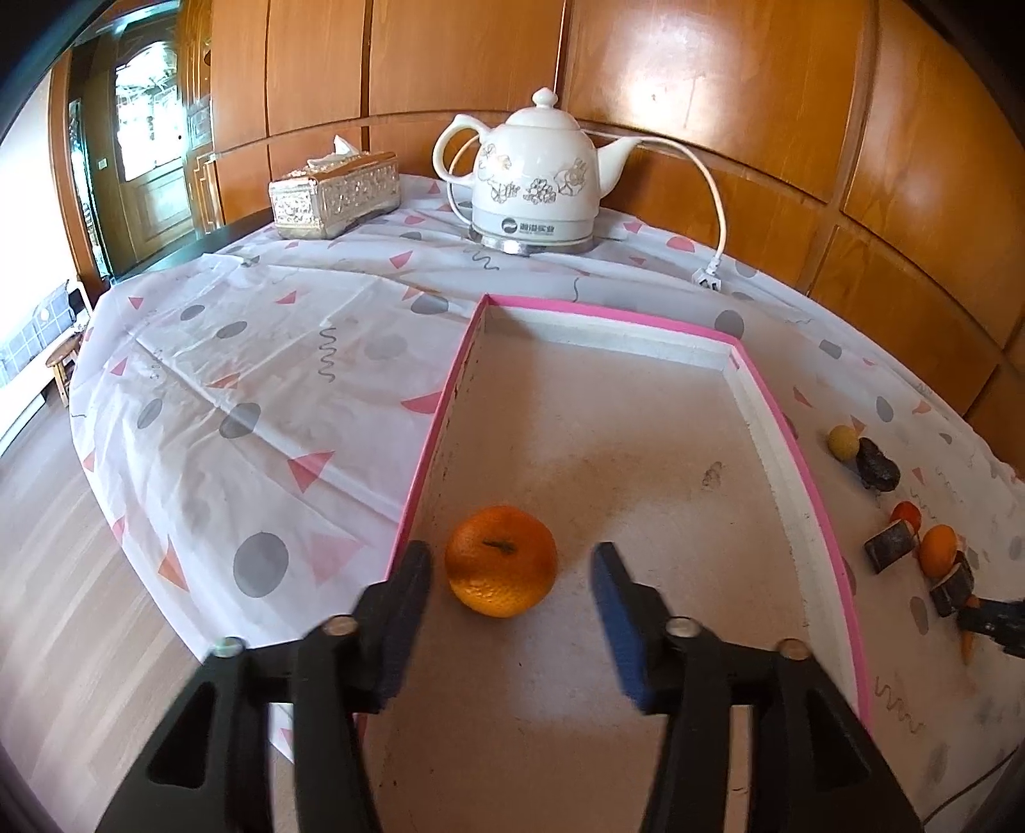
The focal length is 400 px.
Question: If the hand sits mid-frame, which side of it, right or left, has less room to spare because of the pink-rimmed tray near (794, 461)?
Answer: right

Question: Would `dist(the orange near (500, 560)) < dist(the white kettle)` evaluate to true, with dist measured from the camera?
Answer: yes

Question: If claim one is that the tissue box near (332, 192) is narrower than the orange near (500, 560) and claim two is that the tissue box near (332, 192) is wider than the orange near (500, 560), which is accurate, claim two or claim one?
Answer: claim two

